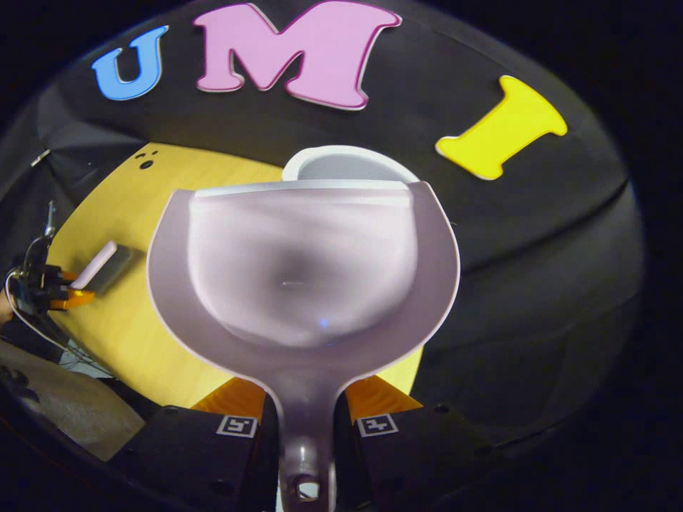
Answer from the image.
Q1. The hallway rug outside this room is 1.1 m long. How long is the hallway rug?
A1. 1.1 m

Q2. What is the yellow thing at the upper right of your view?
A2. A yellow letter I

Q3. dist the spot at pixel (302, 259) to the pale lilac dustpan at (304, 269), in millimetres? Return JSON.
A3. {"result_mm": 8}

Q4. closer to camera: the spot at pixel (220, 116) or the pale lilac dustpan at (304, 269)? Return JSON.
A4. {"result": "pale lilac dustpan at (304, 269)"}

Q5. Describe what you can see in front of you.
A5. A pale pinkish dustpan is held up close to the camera by my orange-tipped gripper, above a light wooden table with a whitish rounded container behind it. Another gripper with orange fingers is at the left, near a small pale block-shaped object. Black fabric surrounds the table, with large colourful letters on it.

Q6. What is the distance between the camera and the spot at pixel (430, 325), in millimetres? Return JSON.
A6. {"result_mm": 120}

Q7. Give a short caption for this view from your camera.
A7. Gripper holding a dustpan over a wooden table

